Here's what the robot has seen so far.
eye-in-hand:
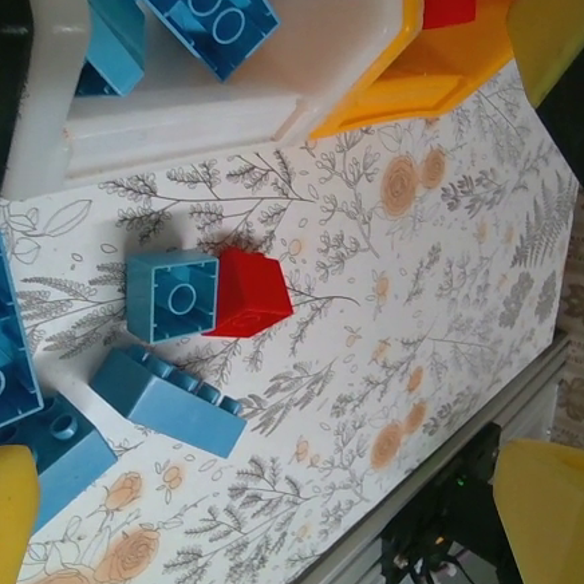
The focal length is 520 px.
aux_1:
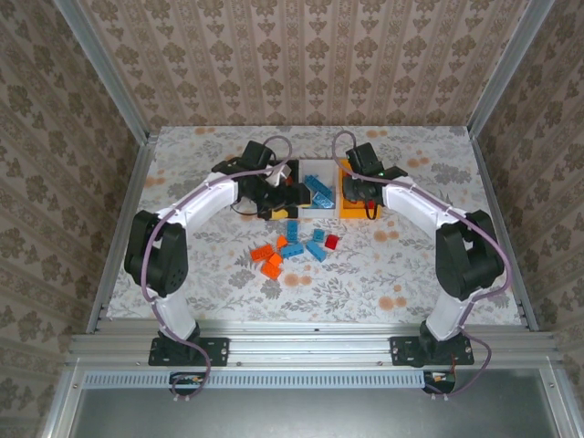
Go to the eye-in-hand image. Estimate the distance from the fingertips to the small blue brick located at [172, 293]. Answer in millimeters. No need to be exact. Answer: About 119 mm.
